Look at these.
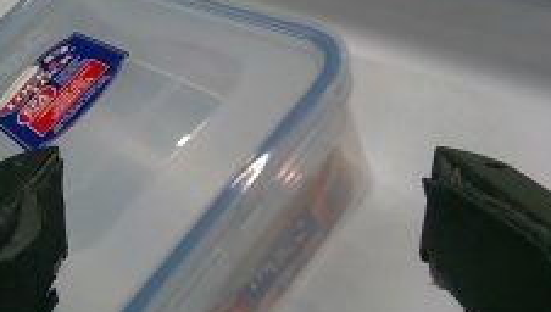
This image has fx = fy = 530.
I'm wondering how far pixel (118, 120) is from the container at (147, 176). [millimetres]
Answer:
approx 29 mm
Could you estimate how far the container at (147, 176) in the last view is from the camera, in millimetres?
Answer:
153 mm from the camera.
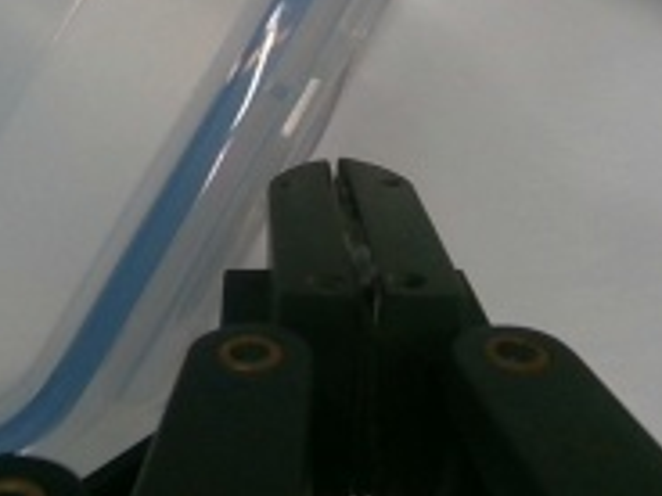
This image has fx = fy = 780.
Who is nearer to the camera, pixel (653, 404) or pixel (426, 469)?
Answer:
Pixel (426, 469) is closer to the camera.
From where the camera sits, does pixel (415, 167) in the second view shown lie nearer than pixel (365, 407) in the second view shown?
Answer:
no
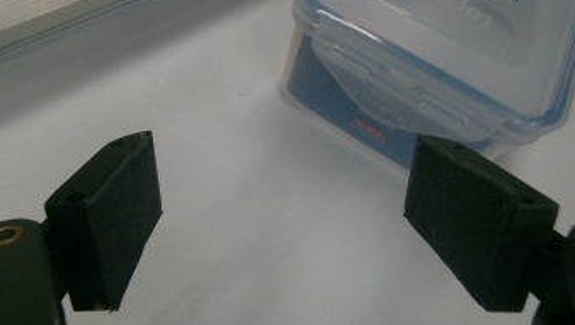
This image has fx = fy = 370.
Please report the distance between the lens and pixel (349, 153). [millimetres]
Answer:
That's 208 mm.
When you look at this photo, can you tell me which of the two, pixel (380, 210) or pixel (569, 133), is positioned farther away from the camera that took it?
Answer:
Pixel (569, 133) is further away.
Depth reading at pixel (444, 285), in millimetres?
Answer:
Roughly 180 mm.
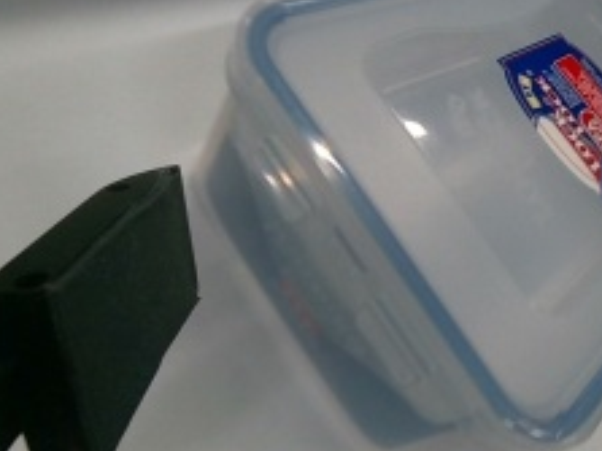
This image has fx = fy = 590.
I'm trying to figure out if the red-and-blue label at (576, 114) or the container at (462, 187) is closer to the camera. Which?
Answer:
Going with the container.
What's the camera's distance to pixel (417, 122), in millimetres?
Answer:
It's roughly 139 mm from the lens.
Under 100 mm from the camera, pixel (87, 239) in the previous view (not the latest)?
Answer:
yes
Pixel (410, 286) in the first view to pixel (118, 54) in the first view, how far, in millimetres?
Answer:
Close to 132 mm.
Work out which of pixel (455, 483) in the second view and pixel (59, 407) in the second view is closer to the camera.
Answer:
Closer: pixel (455, 483) in the second view
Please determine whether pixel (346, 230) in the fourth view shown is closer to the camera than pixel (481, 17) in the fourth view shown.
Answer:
yes
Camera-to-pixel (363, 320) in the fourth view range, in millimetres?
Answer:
About 128 mm from the camera.
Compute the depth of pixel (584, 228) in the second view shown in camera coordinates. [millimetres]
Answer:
About 158 mm.
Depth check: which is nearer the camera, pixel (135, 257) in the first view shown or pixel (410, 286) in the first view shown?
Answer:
Looks like pixel (135, 257) in the first view shown.
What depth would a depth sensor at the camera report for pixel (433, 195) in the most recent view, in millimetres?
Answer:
Approximately 131 mm.
